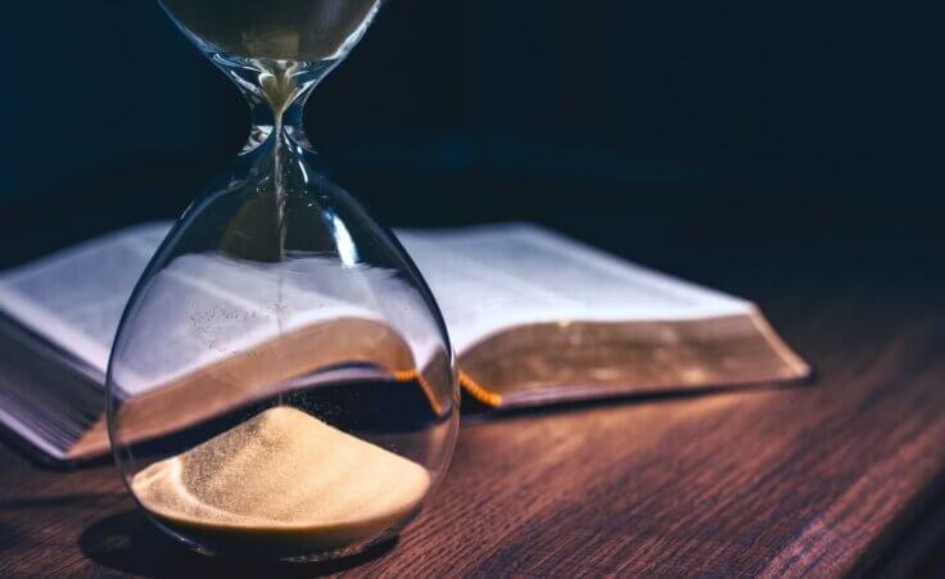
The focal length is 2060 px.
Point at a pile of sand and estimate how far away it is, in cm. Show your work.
Location: (283, 484)
Edges: (131, 484), (429, 484)
Apparent size = 429 - 131 = 298 px
Real size ≈ 6.2 cm
Distance from the camera = focal length * real size / apparent size = 2060 * 6.2 / 298 = 42.9 cm
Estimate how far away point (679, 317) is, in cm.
58.2
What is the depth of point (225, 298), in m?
0.43
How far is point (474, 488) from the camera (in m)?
0.48
